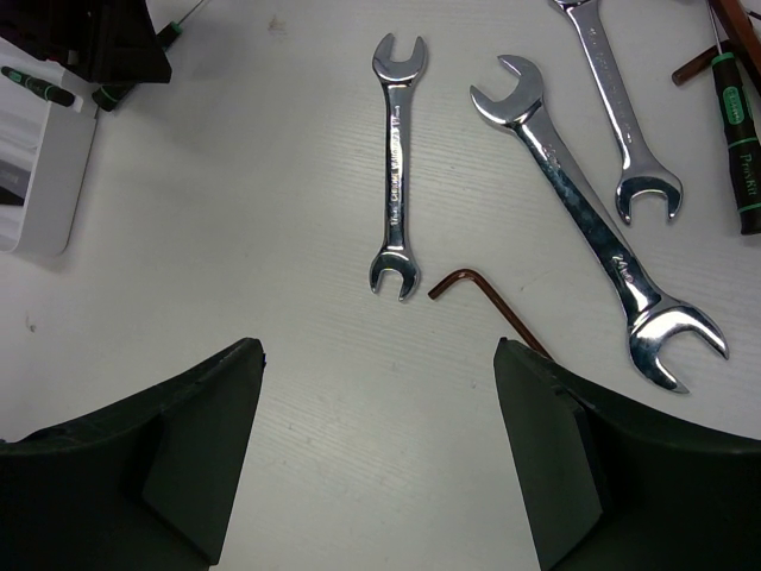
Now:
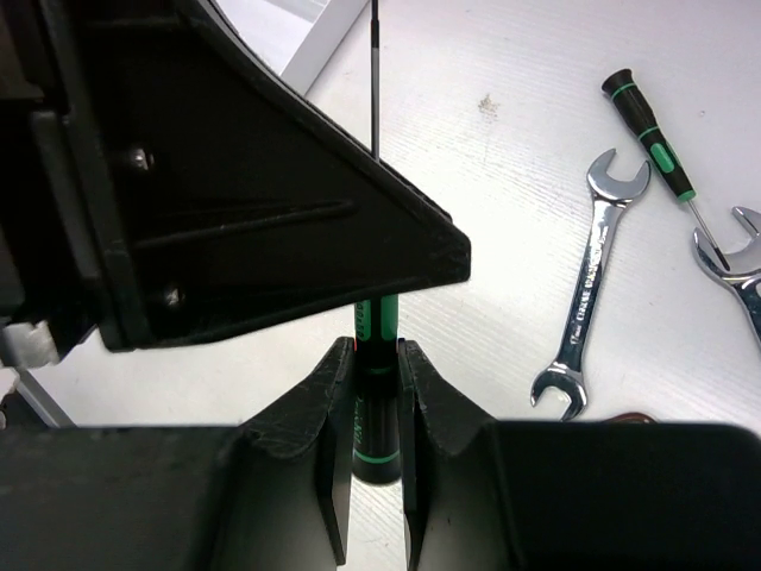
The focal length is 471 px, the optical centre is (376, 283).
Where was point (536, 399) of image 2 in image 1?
[376, 286]
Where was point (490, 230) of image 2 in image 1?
[303, 143]
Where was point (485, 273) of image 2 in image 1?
[309, 185]
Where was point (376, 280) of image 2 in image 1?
moved
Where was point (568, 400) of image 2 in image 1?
[402, 277]
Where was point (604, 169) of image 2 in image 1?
[387, 56]
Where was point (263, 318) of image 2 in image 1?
moved
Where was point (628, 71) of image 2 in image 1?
out of view
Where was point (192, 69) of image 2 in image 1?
out of view
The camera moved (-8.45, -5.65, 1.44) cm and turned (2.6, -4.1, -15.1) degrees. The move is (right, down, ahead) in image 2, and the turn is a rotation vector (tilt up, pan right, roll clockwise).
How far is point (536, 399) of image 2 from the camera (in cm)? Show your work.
In image 1: (376, 286)
Lens distortion: small
Without the rotation = (376, 286) rotated by (-2.6, 4.1, 15.1) degrees = (406, 312)
Disparity in x = 406 − 536 = -130 px
Pixels from centre = 406 − 376 = 30 px
Depth = (focal length × move right − pixels from centre × move ahead) ÷ disparity = (471 × (-8.45) − 30 × 1.44) ÷ (-130) = (-3979.95 − 43.2) ÷ (-130) = -4023.15 ÷ (-130) = 30.9 cm
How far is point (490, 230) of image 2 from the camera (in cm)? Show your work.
In image 1: (303, 143)
Lens distortion: small
Without the rotation = (303, 143) rotated by (-2.6, 4.1, 15.1) degrees = (373, 157)
Disparity in x = 373 − 490 = -117 px
Pixels from centre = 373 − 376 = -3 px
Depth = (focal length × move right − pixels from centre × move ahead) ÷ disparity = (471 × (-8.45) − (-3) × 1.44) ÷ (-117) = (-3979.95 − (-4.32)) ÷ (-117) = -3975.63 ÷ (-117) = 34.0 cm
